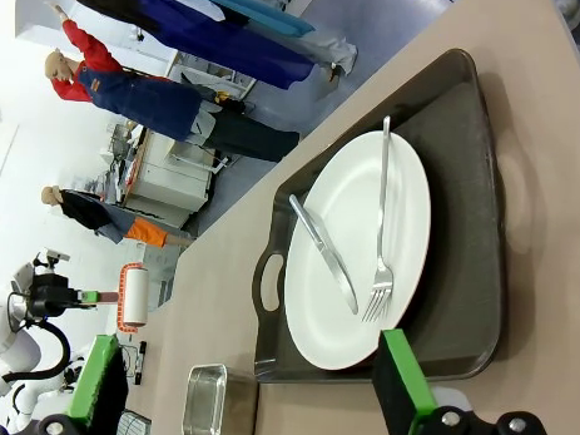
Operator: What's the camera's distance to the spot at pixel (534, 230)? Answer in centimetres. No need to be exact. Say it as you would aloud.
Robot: thirty centimetres
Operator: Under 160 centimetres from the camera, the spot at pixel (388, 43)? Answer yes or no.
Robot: no
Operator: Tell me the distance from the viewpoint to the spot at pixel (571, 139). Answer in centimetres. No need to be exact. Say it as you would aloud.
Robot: twenty-nine centimetres
